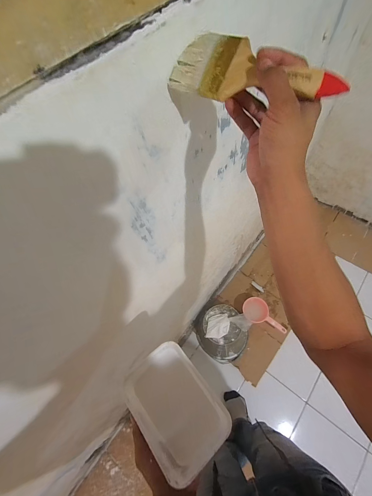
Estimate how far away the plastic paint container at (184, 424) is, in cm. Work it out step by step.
Edge pixels: (136, 367), (209, 461)
Physical size across the line of sight ≈ 20.0 cm
Size in pixels = √((209 − 136)² + (461 − 367)²) = 119 px
Focal length ≈ 220 px
Distance from the camera = focal length × physical size ÷ size in pixels = 220 × 20.0 ÷ 119 = 37.0 cm
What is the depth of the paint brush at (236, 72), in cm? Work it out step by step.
Edge pixels: (174, 65), (350, 87)
Physical size across the line of sight ≈ 18.9 cm
Size in pixels = √((350 − 174)² + (87 − 65)²) = 177 px
Distance from the camera = focal length × physical size ÷ size in pixels = 220 × 18.9 ÷ 177 = 23.5 cm
